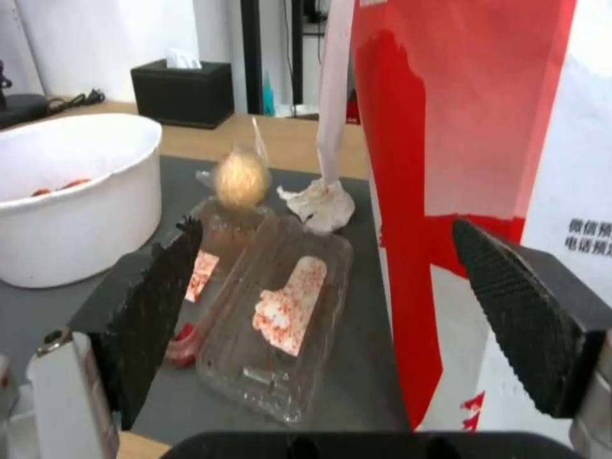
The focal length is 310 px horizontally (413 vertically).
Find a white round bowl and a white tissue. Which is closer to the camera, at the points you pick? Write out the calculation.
White round bowl: pixel (62, 236), depth ≈ 32.6 cm
White tissue: pixel (177, 58), depth ≈ 74.4 cm
Depths: 32.6 < 74.4
Closer: white round bowl
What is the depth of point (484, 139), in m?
0.141
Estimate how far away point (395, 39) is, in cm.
16.6
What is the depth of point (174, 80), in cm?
70.5
